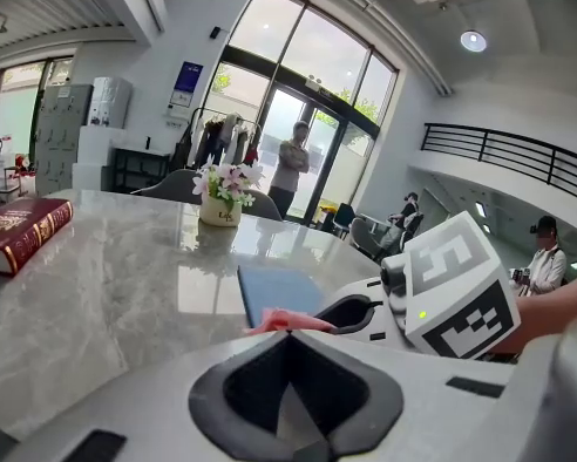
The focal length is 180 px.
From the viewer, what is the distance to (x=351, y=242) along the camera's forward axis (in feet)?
4.534

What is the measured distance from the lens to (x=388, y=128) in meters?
3.378

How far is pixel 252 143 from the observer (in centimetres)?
284.3

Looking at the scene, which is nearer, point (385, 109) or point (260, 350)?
point (260, 350)

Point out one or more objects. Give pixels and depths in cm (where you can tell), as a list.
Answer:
- blue notebook (278, 291): 29.6 cm
- dark red book (12, 233)

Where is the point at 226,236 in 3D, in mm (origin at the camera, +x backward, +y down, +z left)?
(-456, 13, 164)

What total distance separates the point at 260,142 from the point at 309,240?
115.07 inches

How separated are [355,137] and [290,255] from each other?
408.3 cm

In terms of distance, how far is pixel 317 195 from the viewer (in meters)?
3.721

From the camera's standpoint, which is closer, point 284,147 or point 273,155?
point 284,147

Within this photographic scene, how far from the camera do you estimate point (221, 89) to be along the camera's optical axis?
239.0cm

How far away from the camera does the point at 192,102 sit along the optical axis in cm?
212.4

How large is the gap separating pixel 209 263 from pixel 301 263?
0.234m

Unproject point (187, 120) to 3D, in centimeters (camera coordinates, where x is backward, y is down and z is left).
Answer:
(-219.2, -167.2, 148.7)

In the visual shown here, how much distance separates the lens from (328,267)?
482 millimetres

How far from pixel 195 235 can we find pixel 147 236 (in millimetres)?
112

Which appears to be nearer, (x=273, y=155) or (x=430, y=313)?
(x=430, y=313)

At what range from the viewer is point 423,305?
0.083 meters
